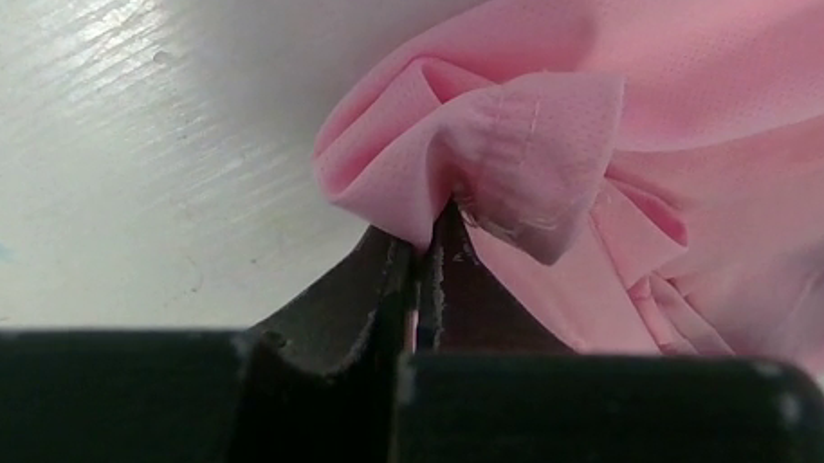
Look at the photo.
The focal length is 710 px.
From the tips of the fingers, how far is it to the pink cloth at (749, 123), in m? Number only.

0.077

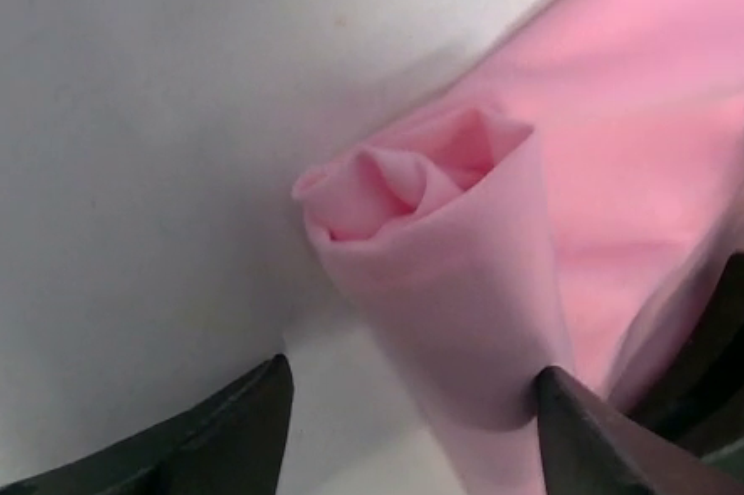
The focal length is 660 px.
From the tips of the fingers, how far is it to the pink cloth at (546, 218), in m? Number only.

0.046

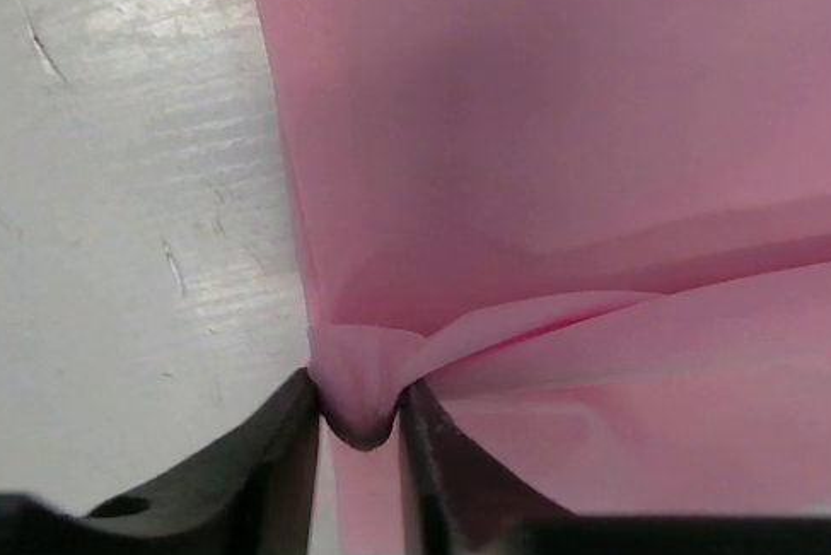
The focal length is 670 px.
From the tips of the fingers, how far is it to the pink cloth at (611, 135), in m? Number only.

0.084

